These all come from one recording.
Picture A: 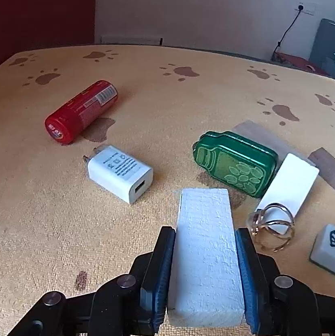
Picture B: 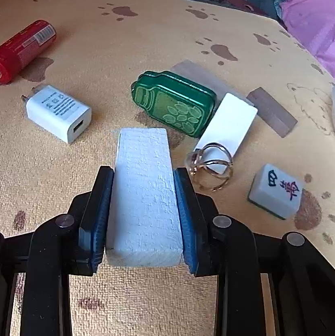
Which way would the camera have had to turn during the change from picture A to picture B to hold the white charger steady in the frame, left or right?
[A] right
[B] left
[B] left
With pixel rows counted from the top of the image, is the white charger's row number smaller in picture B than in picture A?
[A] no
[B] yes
[B] yes
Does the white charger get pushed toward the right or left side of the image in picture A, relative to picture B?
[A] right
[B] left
[A] right
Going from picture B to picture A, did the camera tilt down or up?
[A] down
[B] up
[B] up
